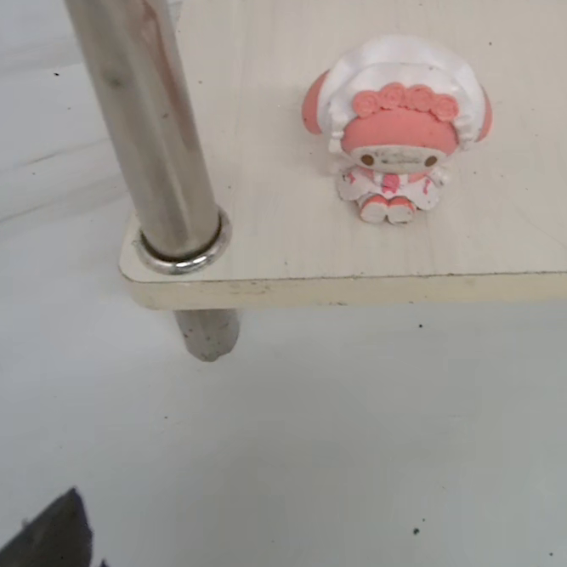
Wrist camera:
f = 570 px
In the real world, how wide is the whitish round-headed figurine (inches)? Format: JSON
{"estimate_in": 1.8}
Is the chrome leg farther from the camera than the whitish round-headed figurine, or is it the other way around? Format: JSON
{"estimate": "whitish round-headed figurine"}
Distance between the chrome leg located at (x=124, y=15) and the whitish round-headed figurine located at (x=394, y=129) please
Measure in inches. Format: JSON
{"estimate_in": 3.1}
